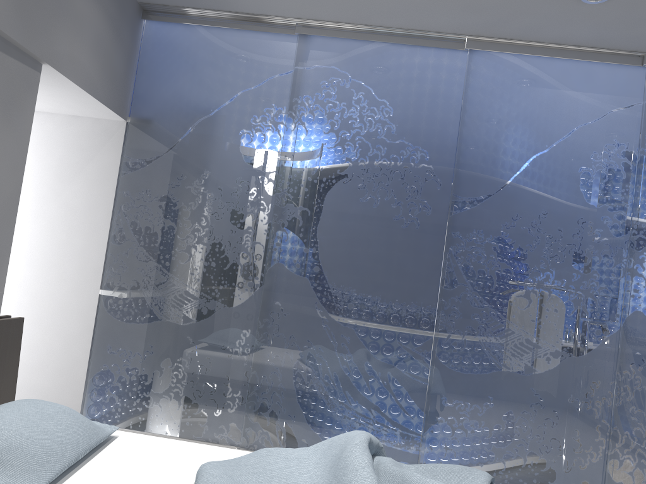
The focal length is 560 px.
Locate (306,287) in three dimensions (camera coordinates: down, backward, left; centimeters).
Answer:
(28, -343, 10)

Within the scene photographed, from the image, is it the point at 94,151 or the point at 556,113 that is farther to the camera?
the point at 94,151

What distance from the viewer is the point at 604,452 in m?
3.22

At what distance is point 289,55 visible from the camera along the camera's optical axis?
11.7 feet

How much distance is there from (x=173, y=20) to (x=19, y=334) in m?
2.24

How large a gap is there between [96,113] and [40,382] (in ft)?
5.72

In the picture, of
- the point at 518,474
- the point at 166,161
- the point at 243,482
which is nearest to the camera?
the point at 243,482

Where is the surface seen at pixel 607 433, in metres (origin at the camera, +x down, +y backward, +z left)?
(1.10, -3.23, -1.64)

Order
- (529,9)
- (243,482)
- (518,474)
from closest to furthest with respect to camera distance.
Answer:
(243,482)
(529,9)
(518,474)

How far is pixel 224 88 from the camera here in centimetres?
358

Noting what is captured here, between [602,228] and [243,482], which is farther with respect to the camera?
[602,228]

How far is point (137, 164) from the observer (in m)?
3.59

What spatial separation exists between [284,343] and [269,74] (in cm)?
170

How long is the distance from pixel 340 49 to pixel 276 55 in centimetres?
41

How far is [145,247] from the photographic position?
3.54 m

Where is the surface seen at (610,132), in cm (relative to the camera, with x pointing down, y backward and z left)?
(-65, -335, -172)

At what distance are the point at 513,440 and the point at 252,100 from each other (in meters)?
2.60

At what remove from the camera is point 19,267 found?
3615 mm

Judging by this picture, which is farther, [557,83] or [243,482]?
[557,83]

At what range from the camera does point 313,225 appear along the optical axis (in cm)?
345

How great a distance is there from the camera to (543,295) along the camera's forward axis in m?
3.31

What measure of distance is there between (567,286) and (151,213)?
2.59m

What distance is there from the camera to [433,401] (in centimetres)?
331
